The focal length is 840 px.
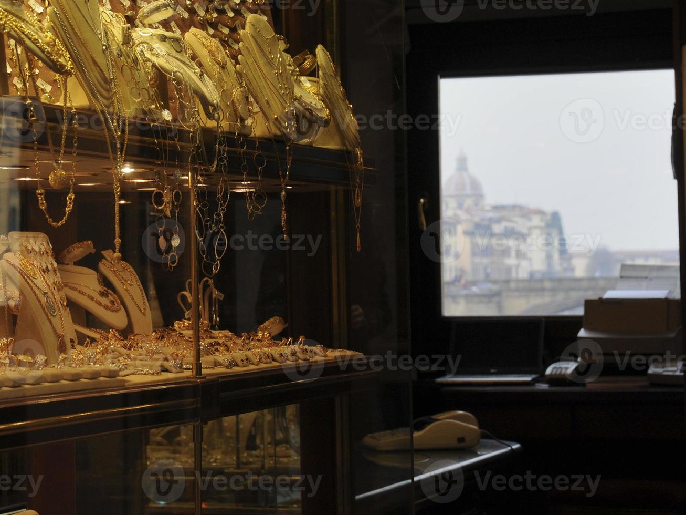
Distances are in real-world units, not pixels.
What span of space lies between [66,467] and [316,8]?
968mm

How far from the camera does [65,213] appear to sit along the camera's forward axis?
3.68 feet

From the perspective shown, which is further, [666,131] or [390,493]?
[666,131]

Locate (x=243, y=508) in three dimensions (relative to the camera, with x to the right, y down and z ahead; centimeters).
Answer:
(-17, 44, 146)

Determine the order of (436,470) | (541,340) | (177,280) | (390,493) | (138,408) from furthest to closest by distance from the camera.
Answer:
(541,340)
(436,470)
(390,493)
(177,280)
(138,408)

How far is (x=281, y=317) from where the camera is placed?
1.57 metres

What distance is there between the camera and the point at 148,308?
1.30 m

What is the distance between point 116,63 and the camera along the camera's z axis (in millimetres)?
1121

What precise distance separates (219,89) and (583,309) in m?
2.85

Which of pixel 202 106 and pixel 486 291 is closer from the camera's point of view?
pixel 202 106

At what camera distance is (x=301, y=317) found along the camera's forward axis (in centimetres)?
159

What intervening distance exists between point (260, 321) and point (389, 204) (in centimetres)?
35

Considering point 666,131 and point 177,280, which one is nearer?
point 177,280

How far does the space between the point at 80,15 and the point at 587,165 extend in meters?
3.15

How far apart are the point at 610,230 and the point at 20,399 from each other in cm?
331

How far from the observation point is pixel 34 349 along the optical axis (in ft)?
3.42

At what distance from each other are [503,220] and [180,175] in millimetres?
2896

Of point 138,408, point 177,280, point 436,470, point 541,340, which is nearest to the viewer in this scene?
point 138,408

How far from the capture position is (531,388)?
3313 mm

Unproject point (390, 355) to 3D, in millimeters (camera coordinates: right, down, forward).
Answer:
(93, 190, 1633)

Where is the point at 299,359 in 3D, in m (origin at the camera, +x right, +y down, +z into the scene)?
(-0.07, 0.17, 1.42)

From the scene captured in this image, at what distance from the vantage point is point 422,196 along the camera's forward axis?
390 cm

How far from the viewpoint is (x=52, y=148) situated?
1019mm
